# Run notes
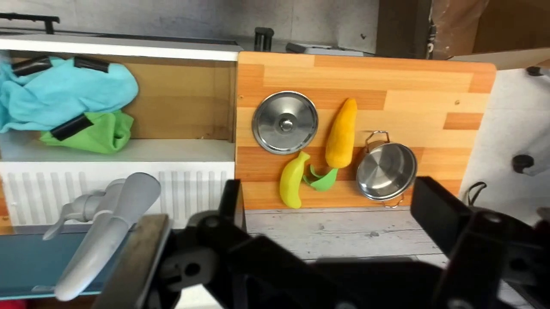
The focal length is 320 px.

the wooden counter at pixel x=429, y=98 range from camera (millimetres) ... 482
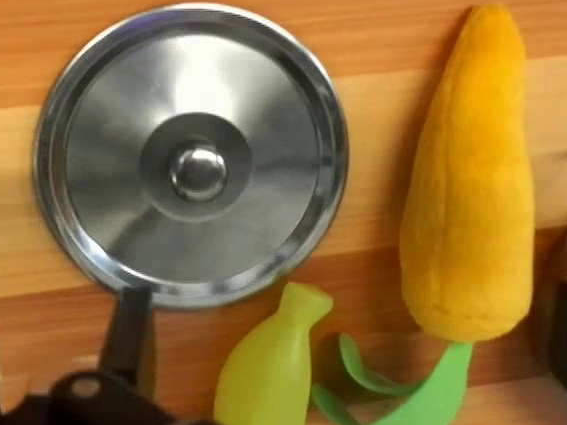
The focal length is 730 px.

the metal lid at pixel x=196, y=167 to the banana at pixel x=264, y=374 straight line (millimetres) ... 72
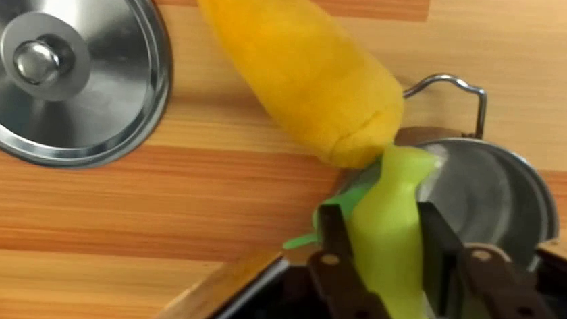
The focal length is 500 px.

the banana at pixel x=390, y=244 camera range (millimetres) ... 153
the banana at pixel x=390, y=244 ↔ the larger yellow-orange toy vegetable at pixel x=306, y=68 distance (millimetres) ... 70
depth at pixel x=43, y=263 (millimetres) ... 259
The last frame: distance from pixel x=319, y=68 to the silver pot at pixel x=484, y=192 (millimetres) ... 101
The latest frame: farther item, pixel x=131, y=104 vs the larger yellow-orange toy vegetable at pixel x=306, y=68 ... pixel x=131, y=104
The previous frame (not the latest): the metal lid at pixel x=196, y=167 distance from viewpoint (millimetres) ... 233
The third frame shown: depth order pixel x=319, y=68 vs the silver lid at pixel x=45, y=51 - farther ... silver lid at pixel x=45, y=51
